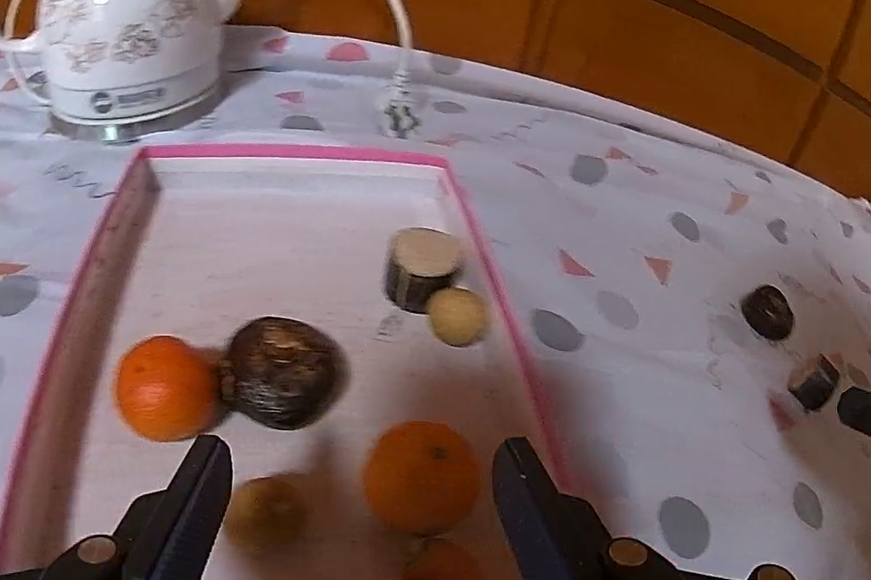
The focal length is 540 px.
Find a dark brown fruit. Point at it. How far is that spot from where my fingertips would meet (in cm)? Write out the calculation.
Where the fingertips would meet: pixel (358, 441), depth ≈ 13.1 cm
Dark brown fruit: pixel (289, 373), depth ≈ 19.5 cm
Forward = object depth − fingertip depth = 19.5 − 13.1 = 6.4 cm
Right of the fingertips ≈ -2.6 cm
Down from the fingertips ≈ -0.9 cm
Distance = √(forward² + right² + down²) = √(6.4² + (-2.6)² + (-0.9)²) = 7.0 cm
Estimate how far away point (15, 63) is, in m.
0.368
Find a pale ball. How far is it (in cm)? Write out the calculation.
Pixel: (455, 316)
Opposite edges: (430, 326), (488, 308)
Apparent size = √((488 − 430)² + (326 − 308)²) = 61 px
Actual size ≈ 2.7 cm
Distance = focal length × actual size ÷ apparent size = 540 × 2.7 ÷ 61 = 23.9 cm
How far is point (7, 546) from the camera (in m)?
0.129
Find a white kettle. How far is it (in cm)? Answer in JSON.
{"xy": [131, 20], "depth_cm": 30.1}
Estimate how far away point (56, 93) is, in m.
0.337
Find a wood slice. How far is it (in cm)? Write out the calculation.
Pixel: (422, 262)
Opposite edges: (408, 311), (435, 230)
Apparent size = √((435 − 408)² + (311 − 230)²) = 85 px
Actual size ≈ 4.2 cm
Distance = focal length × actual size ÷ apparent size = 540 × 4.2 ÷ 85 = 26.7 cm
